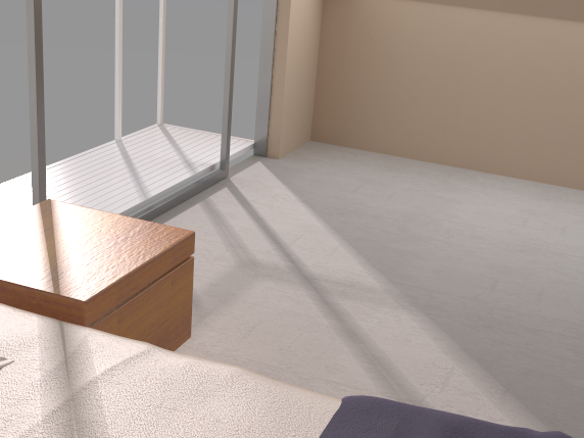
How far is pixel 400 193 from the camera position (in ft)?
17.7

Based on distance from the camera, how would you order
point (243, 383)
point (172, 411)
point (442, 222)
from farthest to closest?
1. point (442, 222)
2. point (243, 383)
3. point (172, 411)

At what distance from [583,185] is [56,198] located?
326cm

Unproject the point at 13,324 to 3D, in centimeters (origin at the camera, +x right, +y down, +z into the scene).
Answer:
(-68, 26, 222)

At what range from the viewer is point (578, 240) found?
15.9 feet

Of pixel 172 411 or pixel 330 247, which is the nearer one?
pixel 172 411

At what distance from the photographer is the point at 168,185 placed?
4.93 meters

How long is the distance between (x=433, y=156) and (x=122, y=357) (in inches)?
167

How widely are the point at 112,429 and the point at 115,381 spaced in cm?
19

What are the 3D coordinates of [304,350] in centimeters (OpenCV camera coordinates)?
(5, 50, 342)

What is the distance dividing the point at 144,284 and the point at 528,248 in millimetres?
2598

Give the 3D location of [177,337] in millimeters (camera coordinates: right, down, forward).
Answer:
(-376, 389, 2961)

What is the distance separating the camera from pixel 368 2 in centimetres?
594

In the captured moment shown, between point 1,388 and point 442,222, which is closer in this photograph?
point 1,388

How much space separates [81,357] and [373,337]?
1690 millimetres

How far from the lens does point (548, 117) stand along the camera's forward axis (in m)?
5.72

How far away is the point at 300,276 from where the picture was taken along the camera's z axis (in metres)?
4.09

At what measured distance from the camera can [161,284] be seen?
278 cm

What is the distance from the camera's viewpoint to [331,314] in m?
3.73

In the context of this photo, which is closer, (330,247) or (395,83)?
(330,247)

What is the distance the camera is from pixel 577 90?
561 centimetres

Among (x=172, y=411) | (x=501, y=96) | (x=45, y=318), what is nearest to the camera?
(x=172, y=411)

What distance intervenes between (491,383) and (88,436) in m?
1.89
